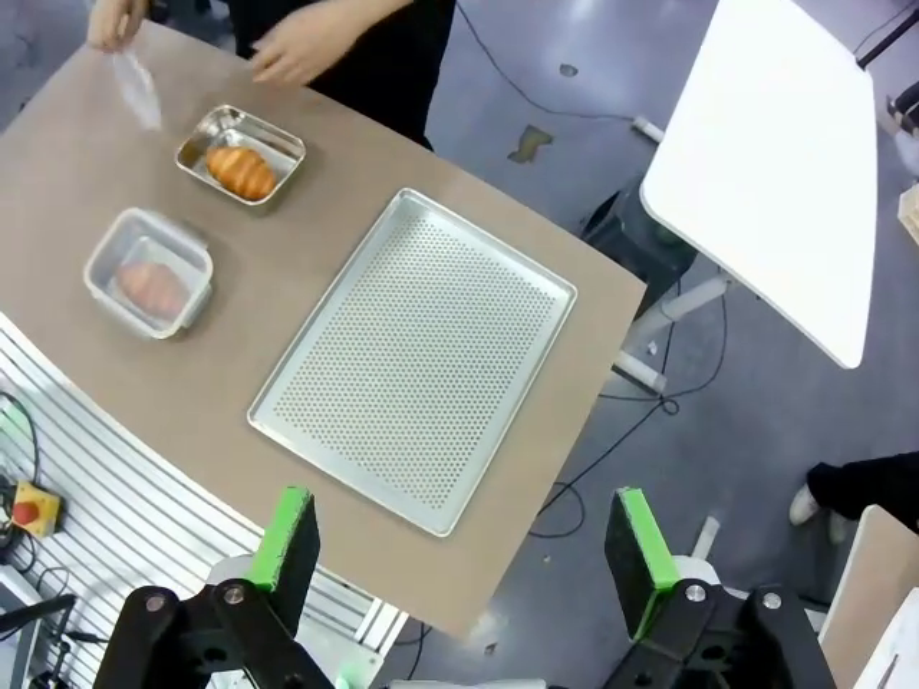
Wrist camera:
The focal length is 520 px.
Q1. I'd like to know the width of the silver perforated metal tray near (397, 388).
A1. 12.1 inches

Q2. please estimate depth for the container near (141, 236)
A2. 25.7 inches

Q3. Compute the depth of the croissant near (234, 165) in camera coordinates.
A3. 26.2 inches

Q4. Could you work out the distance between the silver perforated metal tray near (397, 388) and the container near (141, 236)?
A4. 17.6 inches

